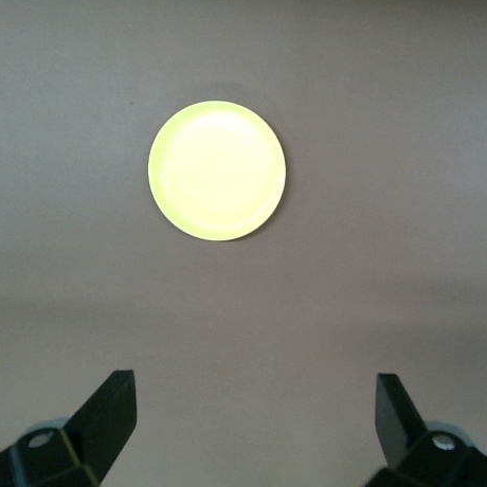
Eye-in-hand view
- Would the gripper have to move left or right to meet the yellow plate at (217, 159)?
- Left, as far as I can tell.
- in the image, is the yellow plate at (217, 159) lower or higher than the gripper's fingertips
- In the image, the yellow plate at (217, 159) appears higher than the gripper's fingertips.
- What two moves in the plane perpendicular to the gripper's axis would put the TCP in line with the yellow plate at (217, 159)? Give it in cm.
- It's 8.1 cm left and 11.6 cm up in the gripper's frame.
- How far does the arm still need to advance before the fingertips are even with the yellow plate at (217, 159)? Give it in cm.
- 41.2 cm from the fingertips.
